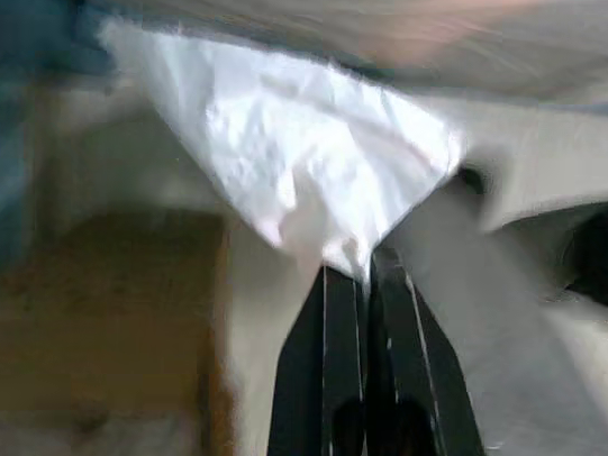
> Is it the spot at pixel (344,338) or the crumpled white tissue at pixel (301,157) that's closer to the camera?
the spot at pixel (344,338)
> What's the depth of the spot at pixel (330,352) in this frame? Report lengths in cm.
7.3 cm
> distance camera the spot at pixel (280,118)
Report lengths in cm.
9.9 cm
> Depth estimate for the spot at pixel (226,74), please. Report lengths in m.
0.100 m
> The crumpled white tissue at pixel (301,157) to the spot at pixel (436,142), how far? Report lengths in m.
0.032 m
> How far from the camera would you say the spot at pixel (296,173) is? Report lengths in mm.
97 mm
